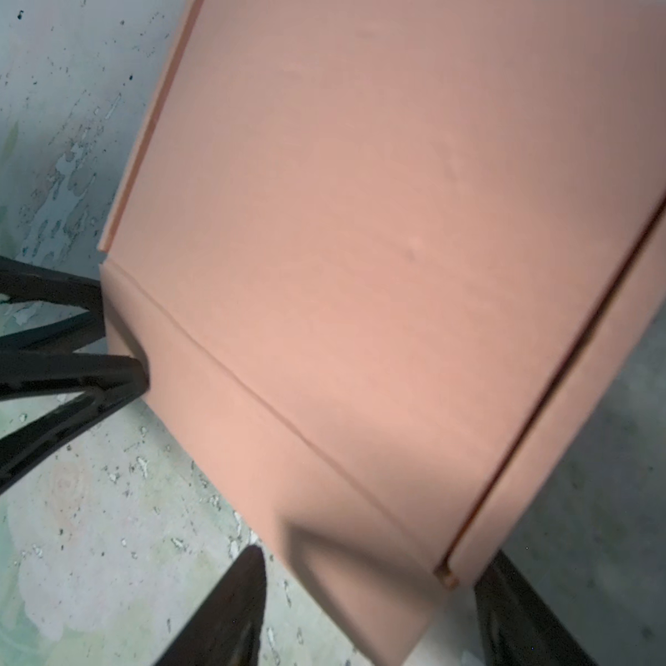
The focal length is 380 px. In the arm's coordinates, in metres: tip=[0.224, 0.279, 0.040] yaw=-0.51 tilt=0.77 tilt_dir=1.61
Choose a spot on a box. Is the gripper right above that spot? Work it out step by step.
Box: pixel (423, 192)
Where the gripper would land: (359, 563)
Gap right in the image ~ 0.025 m
Gap up in the image ~ 0.076 m
Image right, in the arm's axes = (cos(yaw), sin(yaw)) = (cos(-0.51), sin(-0.51)) = (0.873, -0.488)
Image up, in the arm's axes = (-sin(yaw), cos(yaw)) = (0.488, 0.873)
Move = gap right * image right + gap up * image up = 0.025 * (0.873, -0.488) + 0.076 * (0.488, 0.873) = (0.059, 0.054) m
Goal = tip + move = (0.224, 0.279) + (0.059, 0.054) = (0.283, 0.333) m
Distance to move = sqrt(0.059**2 + 0.054**2) = 0.080 m
Lined up (within 0.02 m)? 0.080 >= 0.02, so no
